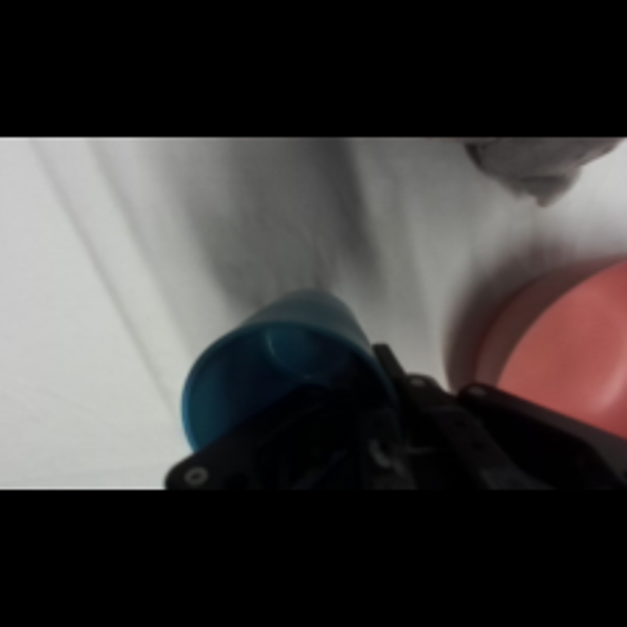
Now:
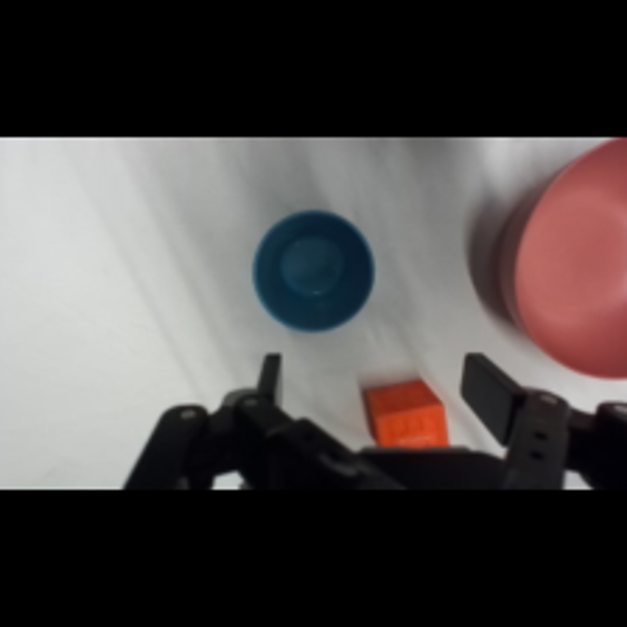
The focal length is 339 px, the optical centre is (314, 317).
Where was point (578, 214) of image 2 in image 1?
[574, 309]
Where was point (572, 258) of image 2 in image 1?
[560, 357]
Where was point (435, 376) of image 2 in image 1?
hidden
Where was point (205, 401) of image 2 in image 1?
[122, 481]
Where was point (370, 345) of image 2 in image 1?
hidden
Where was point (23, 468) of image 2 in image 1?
out of view
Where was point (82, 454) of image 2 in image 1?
out of view
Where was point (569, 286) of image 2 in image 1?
[552, 386]
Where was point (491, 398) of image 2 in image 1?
on the gripper
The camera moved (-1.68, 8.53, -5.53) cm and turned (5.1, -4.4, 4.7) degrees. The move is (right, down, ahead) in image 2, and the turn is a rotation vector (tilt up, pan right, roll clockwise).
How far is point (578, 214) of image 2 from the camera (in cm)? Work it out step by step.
Match in image 1: (574, 309)
Lens distortion: small
With the camera's turn undone = (574, 309) rotated by (-5.1, 4.4, -4.7) degrees = (617, 316)
Disparity in y = 316 - 214 = 102 px
Pixels from centre = 316 - 317 = -1 px
Depth = (focal length × move down - pixels from centre × move ahead) / disparity = (339 × 8.53 - (-1) × (-5.53)) / 102 = (2891.67 - 5.53) / 102 = 2886.14 / 102 = 28.3 cm
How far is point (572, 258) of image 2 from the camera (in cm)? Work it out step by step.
Match in image 1: (560, 357)
Lens distortion: small
With the camera's turn undone = (560, 357) rotated by (-5.1, 4.4, -4.7) degrees = (610, 368)
Disparity in y = 368 - 258 = 110 px
Pixels from centre = 368 - 317 = 51 px
Depth = (focal length × move down - pixels from centre × move ahead) / disparity = (339 × 8.53 - 51 × (-5.53)) / 110 = (2891.67 - (-282.03)) / 110 = 3173.7 / 110 = 28.9 cm
